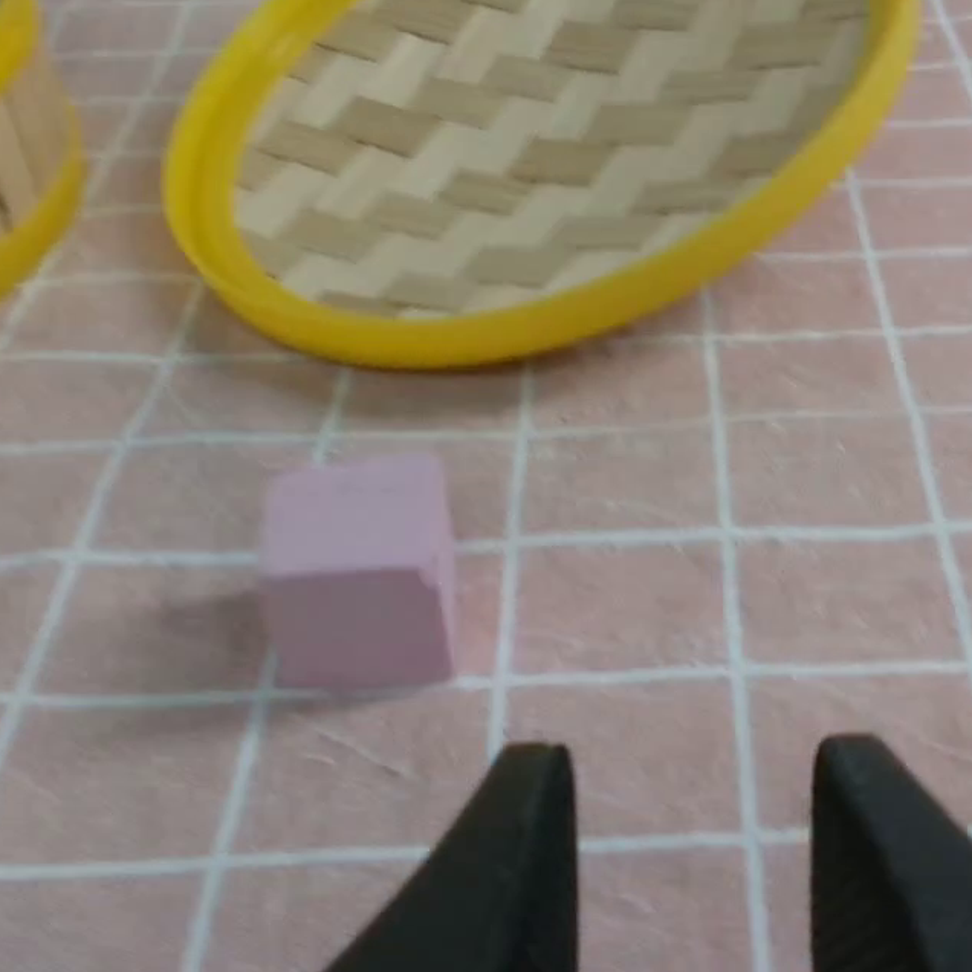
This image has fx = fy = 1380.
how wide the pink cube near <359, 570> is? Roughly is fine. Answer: Close to 0.03 meters.
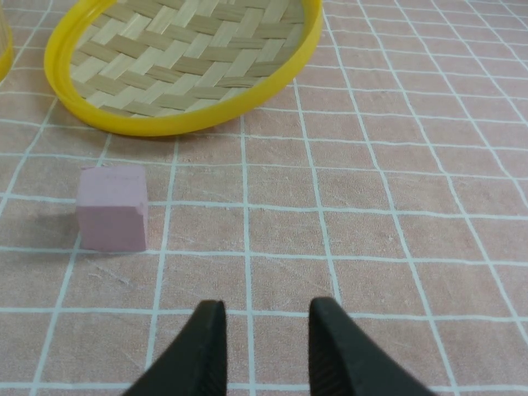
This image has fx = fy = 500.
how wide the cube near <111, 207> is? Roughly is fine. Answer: Close to 0.04 meters.
